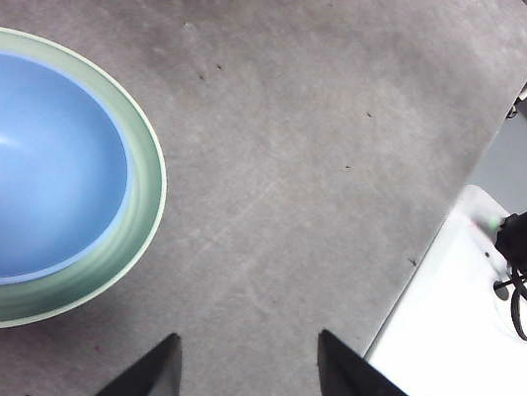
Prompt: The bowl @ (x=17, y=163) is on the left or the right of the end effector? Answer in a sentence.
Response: Relative to the gripper, the bowl @ (x=17, y=163) is on the left.

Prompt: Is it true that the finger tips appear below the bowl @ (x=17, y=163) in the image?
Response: Yes.

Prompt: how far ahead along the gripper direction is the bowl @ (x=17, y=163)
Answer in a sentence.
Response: Counting only the direction the gripper points, the bowl @ (x=17, y=163) is ahead of the jaw tips by 17.6 cm.

